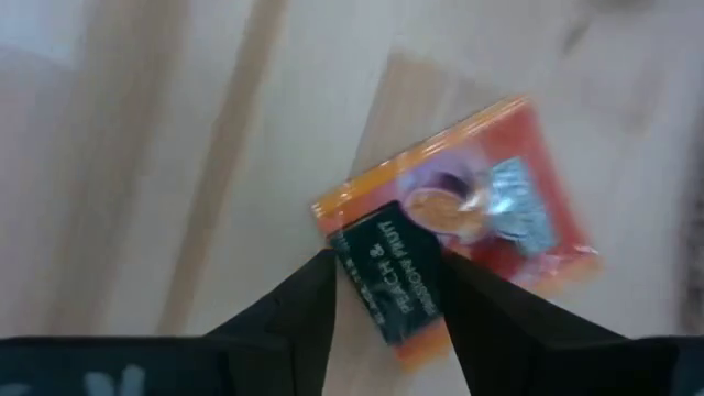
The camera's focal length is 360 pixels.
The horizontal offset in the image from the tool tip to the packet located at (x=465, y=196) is 2.7 cm right.
